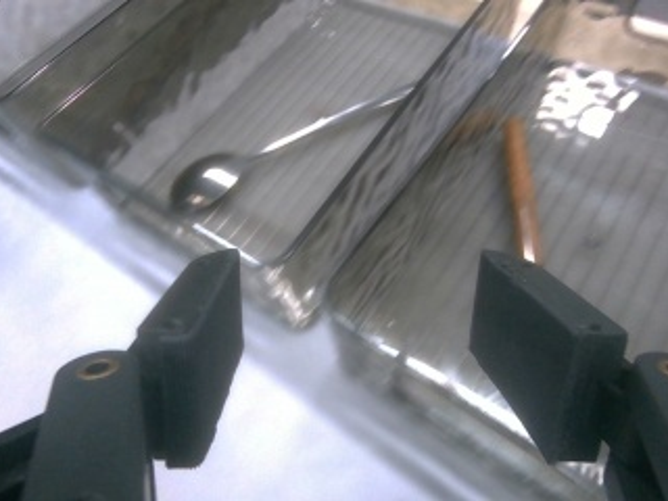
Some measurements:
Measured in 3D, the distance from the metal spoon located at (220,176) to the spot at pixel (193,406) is 22.8 cm.
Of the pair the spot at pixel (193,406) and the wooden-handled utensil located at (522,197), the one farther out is the wooden-handled utensil located at (522,197).
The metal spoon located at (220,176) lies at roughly 28.1 cm from the camera.
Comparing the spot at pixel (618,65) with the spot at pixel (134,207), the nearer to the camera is the spot at pixel (134,207).
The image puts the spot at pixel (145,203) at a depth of 19.1 cm.
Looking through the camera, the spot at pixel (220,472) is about 20.4 cm away.
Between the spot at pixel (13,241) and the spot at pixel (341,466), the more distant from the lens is the spot at pixel (13,241).
